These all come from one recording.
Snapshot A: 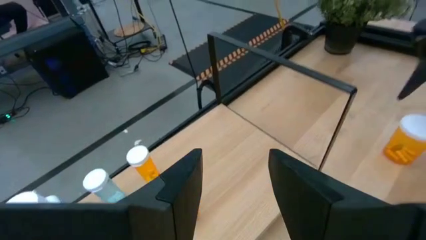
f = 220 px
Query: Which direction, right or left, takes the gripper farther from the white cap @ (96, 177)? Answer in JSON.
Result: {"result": "right"}
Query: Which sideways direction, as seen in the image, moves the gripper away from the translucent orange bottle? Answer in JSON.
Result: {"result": "right"}
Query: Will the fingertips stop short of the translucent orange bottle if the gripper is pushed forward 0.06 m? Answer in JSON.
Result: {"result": true}
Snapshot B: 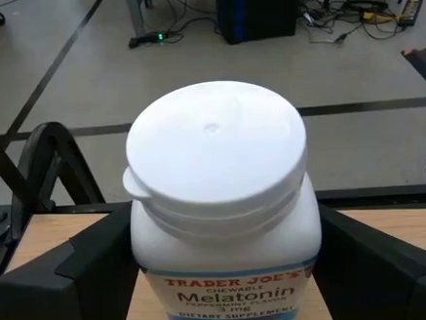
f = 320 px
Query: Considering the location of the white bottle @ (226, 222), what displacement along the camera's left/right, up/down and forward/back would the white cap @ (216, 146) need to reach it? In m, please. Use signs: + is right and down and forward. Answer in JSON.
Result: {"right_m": 0.002, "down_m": 0.016, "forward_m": -0.002}
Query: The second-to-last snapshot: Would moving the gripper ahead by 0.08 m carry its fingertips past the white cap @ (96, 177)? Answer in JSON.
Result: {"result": false}
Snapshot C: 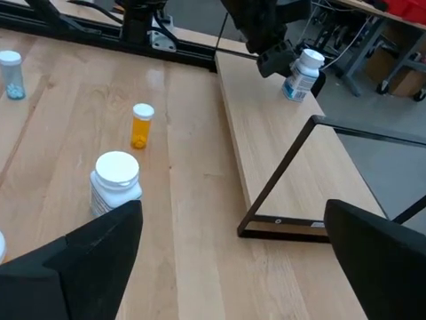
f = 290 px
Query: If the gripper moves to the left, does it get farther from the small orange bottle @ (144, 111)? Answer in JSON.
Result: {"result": false}
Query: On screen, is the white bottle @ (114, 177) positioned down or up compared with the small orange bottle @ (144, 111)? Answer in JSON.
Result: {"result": "down"}
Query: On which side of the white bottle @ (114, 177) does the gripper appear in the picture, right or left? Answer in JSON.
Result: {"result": "right"}
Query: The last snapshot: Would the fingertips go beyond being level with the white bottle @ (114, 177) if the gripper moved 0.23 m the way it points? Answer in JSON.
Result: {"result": true}
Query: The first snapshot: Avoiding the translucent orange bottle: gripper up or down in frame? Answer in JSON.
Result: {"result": "up"}
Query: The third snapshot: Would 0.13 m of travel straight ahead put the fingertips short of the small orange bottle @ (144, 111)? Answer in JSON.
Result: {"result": true}
